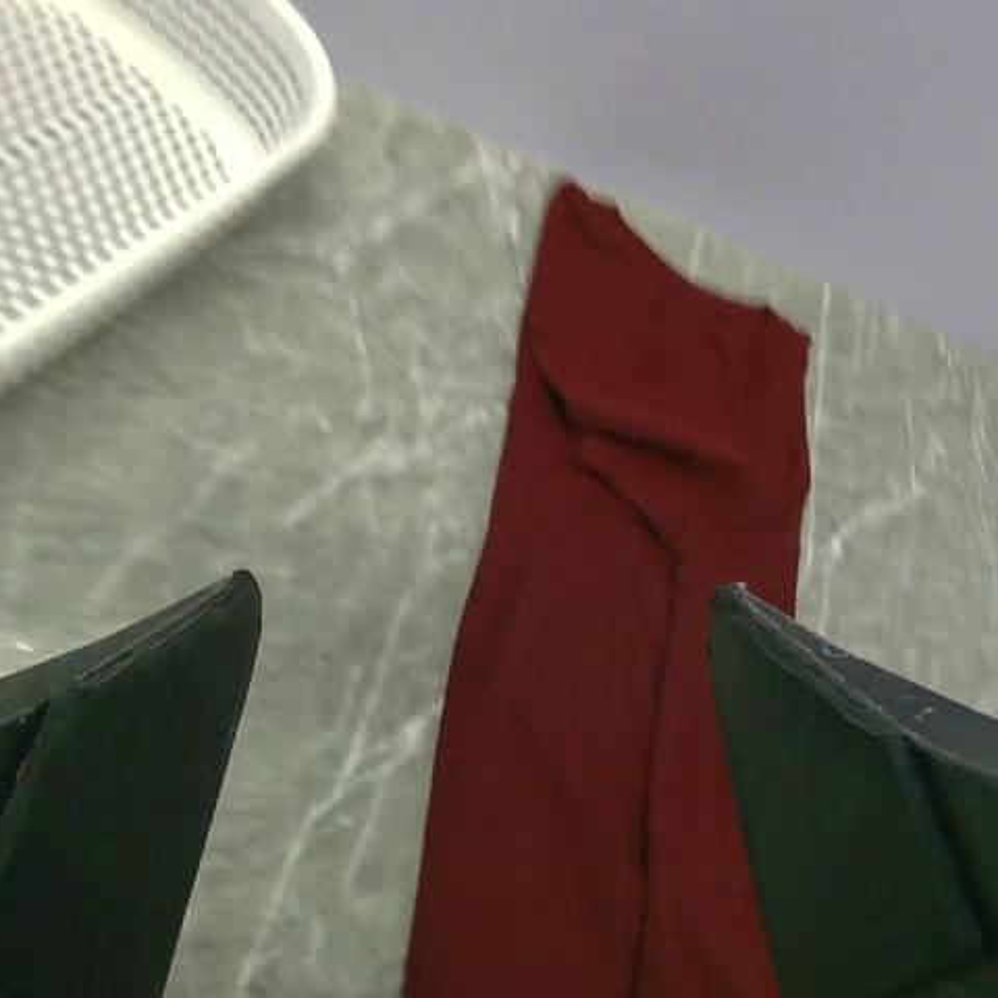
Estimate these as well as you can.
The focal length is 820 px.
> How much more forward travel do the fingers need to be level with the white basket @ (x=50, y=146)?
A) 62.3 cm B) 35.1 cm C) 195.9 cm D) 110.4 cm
B) 35.1 cm
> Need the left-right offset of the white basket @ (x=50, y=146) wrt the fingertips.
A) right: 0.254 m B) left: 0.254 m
B) left: 0.254 m
